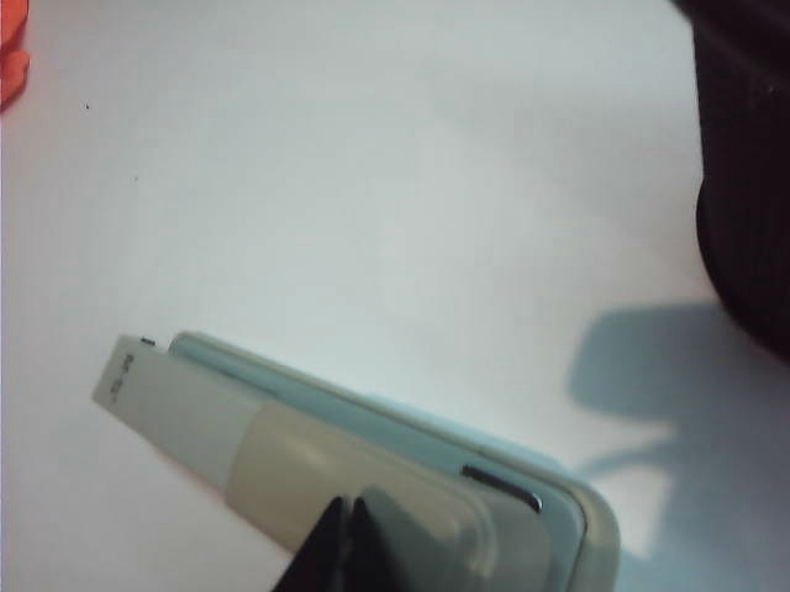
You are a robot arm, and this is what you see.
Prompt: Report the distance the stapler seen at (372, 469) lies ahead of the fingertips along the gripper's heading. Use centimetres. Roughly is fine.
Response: ~1 centimetre

